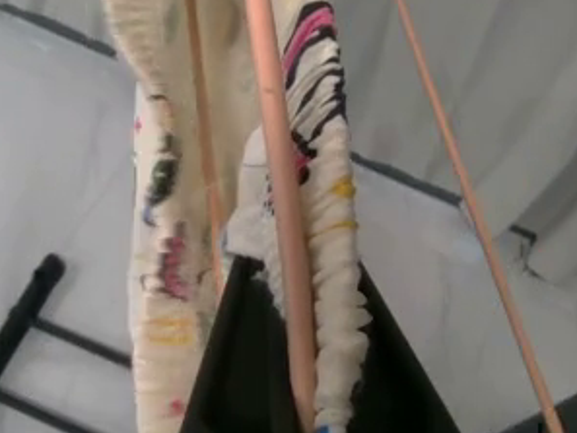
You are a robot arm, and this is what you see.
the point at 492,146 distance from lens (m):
1.188
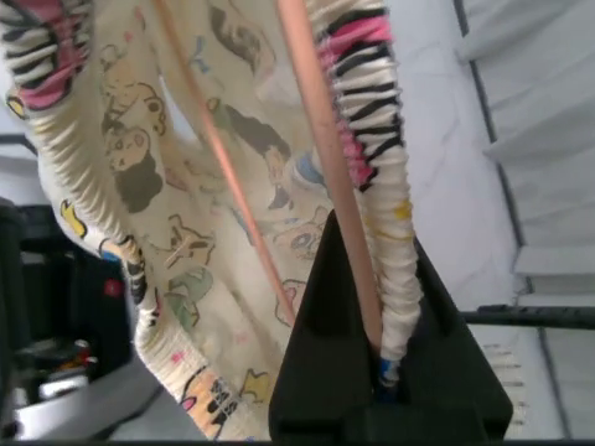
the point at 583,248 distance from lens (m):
1.139
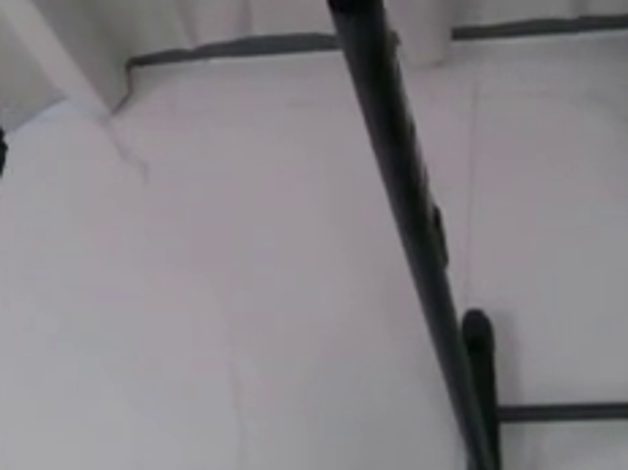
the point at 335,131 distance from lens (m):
1.357
